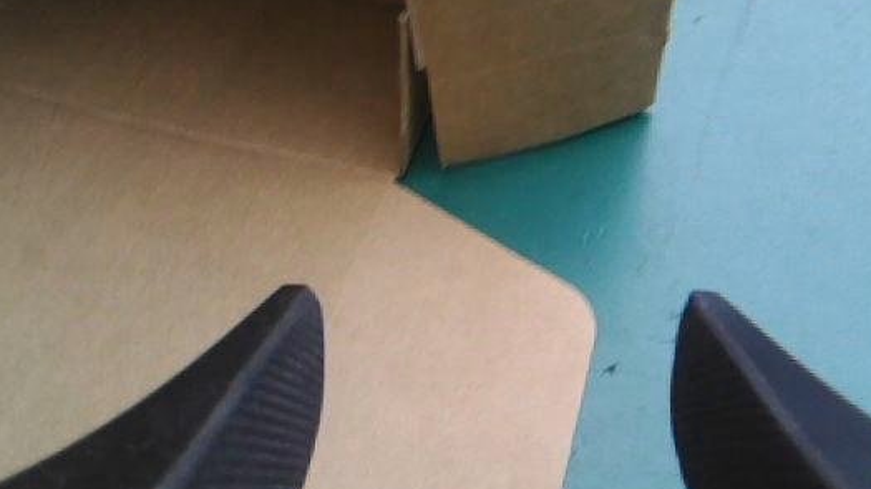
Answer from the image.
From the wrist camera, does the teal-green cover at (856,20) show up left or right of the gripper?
right
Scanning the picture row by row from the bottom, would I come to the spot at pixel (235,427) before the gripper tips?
yes
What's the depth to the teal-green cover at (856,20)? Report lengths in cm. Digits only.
39.6
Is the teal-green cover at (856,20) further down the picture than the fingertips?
no
